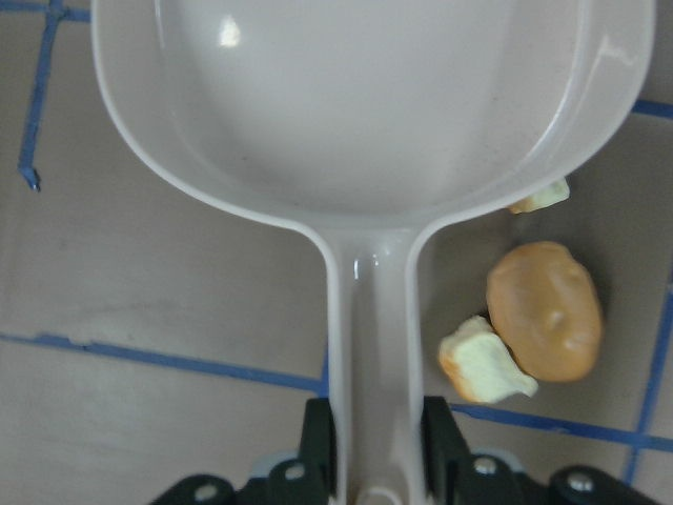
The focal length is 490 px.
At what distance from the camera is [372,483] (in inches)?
5.74

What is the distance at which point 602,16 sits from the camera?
201mm

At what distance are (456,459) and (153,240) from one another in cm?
31.3

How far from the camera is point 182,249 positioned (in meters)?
0.375

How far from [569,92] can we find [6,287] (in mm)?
412

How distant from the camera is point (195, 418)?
38.9 cm

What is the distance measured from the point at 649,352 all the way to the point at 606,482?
0.309 meters

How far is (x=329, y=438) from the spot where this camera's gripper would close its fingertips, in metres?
0.028

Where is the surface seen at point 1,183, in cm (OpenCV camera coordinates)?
(-26.0, -5.3, 37.5)

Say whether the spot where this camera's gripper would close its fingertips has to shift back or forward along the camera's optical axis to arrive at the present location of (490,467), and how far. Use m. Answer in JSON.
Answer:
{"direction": "back", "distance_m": 0.048}

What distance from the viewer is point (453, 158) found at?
0.733ft

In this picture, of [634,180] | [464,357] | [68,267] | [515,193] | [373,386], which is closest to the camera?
[373,386]

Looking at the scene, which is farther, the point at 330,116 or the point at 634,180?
the point at 634,180

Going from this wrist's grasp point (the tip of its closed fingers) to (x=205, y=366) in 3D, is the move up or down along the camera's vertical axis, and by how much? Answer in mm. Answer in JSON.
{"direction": "down", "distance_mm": 32}

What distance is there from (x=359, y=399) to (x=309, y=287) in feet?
0.722

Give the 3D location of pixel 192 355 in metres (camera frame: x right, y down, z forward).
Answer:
(-0.114, 0.080, 0.384)

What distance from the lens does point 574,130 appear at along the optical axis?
0.202m

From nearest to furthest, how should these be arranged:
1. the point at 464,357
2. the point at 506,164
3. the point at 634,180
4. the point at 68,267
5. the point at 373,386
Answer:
the point at 373,386 → the point at 506,164 → the point at 464,357 → the point at 634,180 → the point at 68,267

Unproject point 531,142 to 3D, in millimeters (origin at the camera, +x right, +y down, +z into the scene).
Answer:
(84, -48, 214)

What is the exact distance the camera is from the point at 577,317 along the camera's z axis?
0.305 meters

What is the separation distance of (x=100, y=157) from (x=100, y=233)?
5.7 cm

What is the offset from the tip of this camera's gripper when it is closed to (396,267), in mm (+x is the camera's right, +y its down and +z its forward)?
(8, -52, 7)

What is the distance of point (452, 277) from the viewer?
0.361m

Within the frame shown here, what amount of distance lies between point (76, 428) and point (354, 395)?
13.26 inches

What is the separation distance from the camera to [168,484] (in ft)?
1.297

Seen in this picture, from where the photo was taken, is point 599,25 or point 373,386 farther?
point 599,25
